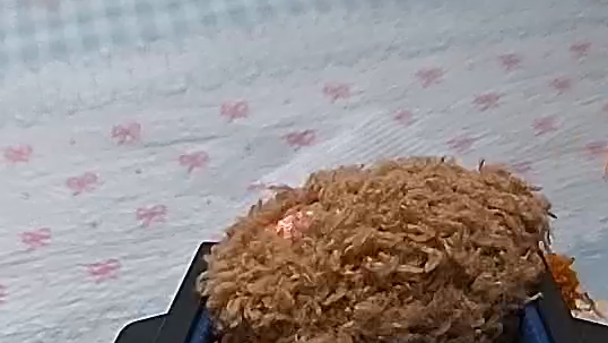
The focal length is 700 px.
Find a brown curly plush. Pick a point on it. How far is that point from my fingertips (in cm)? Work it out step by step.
Where the fingertips would meet: at (370, 274), depth ≈ 13.1 cm
Brown curly plush: at (362, 285), depth ≈ 9.5 cm
Ahead = object depth - fingertip depth = 9.5 - 13.1 = -3.6 cm
Right of the fingertips ≈ -0.1 cm
Down from the fingertips ≈ -0.8 cm
Total distance = √(ahead² + right² + down²) = √((-3.6)² + (-0.1)² + (-0.8)²) = 3.7 cm
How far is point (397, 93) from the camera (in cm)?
41.7
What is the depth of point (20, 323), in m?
0.292
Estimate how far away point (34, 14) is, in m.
0.375
